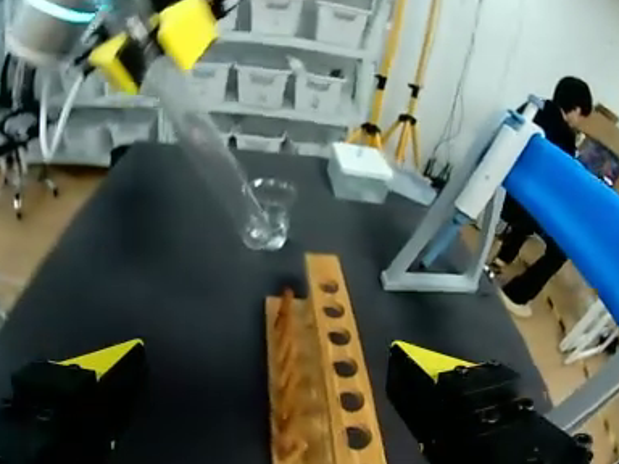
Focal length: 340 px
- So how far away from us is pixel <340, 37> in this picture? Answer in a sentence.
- It's about 1.624 m away.
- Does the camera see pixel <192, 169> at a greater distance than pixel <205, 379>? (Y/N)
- Y.
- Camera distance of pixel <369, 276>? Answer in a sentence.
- It's about 0.477 m away.
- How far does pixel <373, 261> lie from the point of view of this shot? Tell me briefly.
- 0.505 m.
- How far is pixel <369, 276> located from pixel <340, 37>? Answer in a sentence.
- I'd say 1.598 m.
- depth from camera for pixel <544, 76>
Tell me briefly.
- Roughly 2.246 m.
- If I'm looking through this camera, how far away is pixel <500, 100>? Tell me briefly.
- 2.365 m or so.
